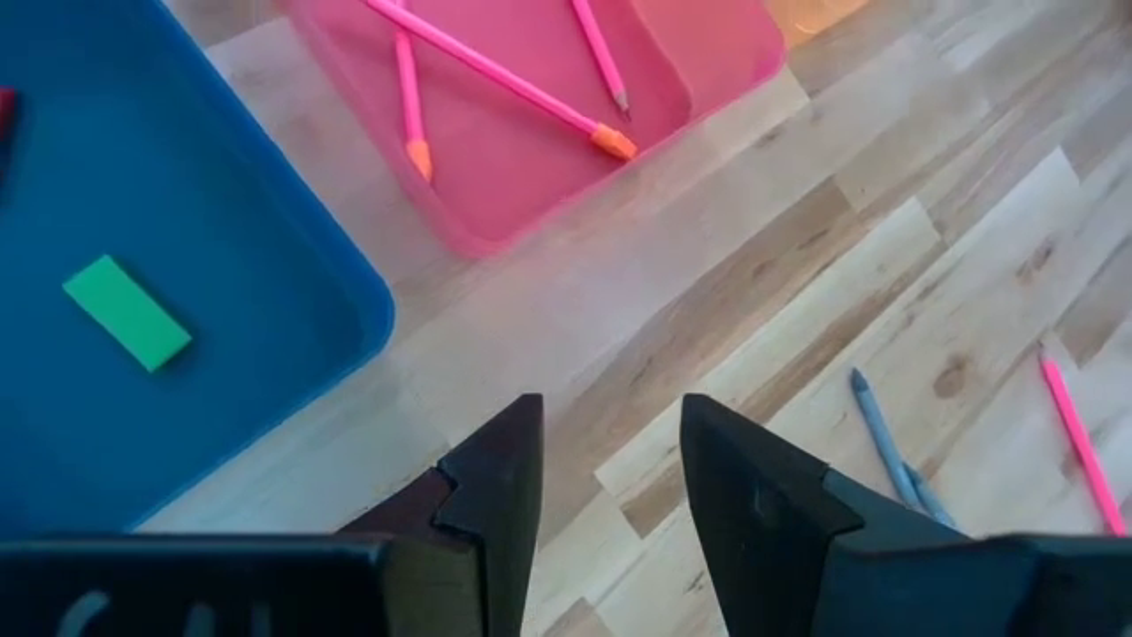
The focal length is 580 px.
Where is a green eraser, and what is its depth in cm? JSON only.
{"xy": [124, 314], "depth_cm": 23.1}
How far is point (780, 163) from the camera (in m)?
0.34
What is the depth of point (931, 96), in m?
0.38
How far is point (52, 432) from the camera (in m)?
0.22
